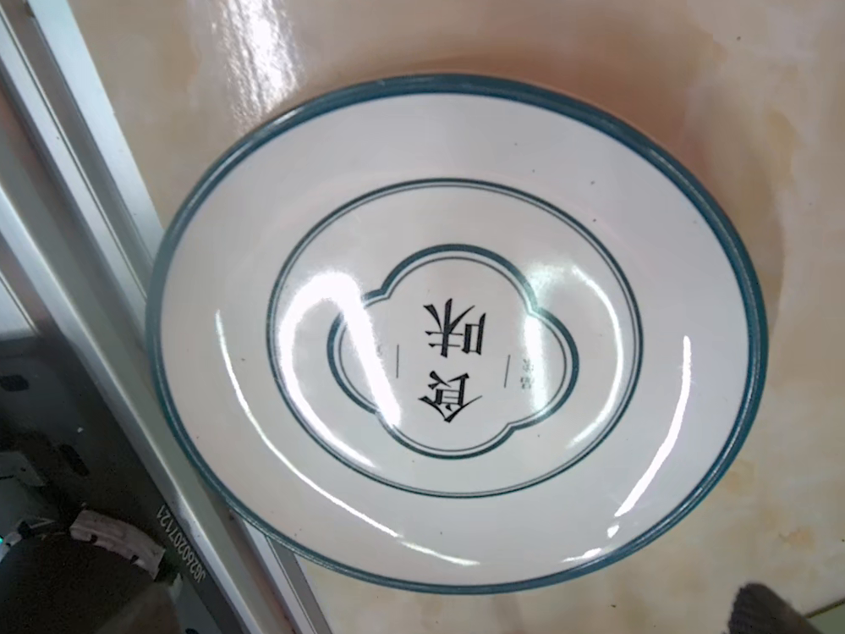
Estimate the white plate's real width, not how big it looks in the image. about 17.3 cm
